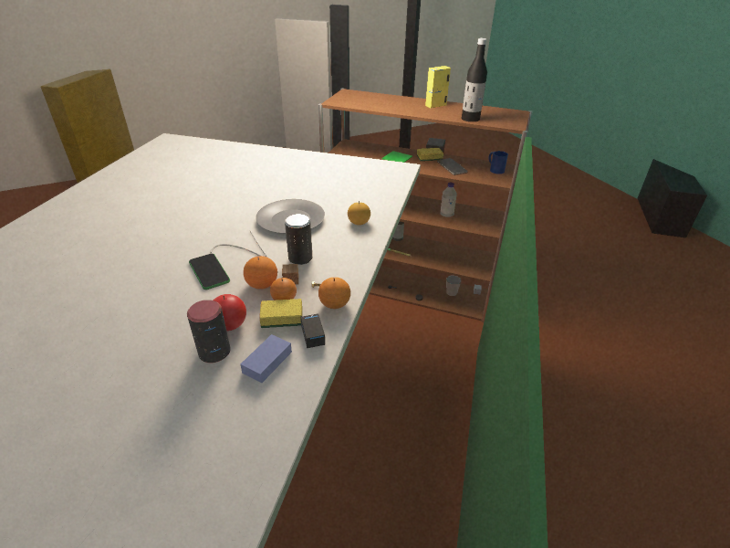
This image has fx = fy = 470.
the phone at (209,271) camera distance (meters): 1.22
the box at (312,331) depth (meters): 1.01
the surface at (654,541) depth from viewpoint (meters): 1.58
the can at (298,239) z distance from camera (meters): 1.21
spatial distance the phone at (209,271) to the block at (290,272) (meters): 0.22
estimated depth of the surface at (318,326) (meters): 1.03
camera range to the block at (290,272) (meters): 1.17
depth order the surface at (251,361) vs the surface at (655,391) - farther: surface at (655,391)
